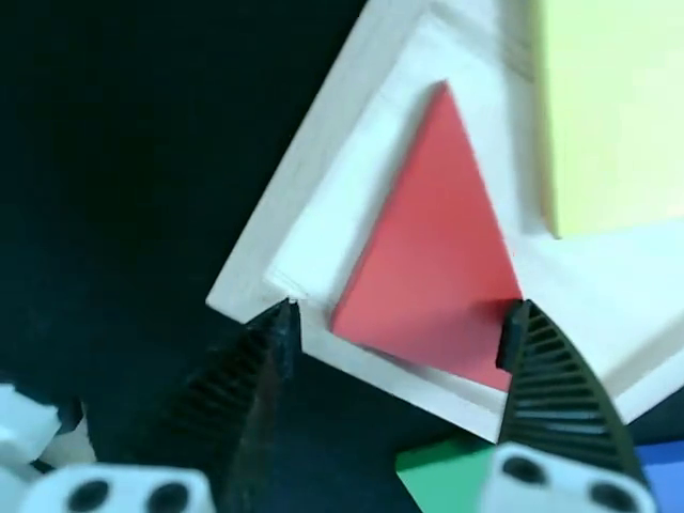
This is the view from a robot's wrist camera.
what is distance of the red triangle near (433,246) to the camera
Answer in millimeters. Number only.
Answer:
121
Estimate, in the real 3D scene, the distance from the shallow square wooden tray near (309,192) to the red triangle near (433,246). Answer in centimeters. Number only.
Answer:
3
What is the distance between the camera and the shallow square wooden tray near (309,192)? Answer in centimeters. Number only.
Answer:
12
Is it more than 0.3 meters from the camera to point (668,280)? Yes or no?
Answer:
No.
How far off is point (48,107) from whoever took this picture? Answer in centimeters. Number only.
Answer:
11
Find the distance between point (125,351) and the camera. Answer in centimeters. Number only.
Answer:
14
